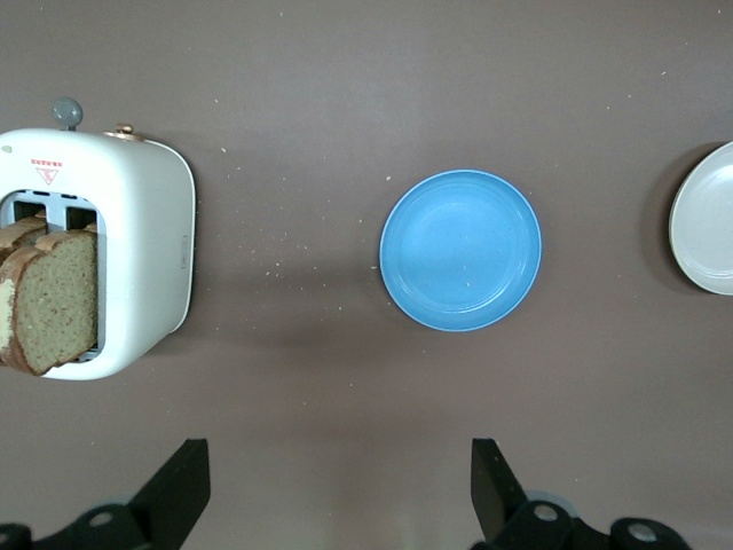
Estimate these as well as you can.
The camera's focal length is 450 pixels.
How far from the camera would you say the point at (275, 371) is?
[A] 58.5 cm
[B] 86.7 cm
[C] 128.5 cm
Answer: A
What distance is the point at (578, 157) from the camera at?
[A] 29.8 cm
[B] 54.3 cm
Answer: B
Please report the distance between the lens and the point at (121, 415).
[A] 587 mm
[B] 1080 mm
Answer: A
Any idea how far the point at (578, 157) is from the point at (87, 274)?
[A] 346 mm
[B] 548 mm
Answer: B
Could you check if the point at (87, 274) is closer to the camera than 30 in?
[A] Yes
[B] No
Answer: A
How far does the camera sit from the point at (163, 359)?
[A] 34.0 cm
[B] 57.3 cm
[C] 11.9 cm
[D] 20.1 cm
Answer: B
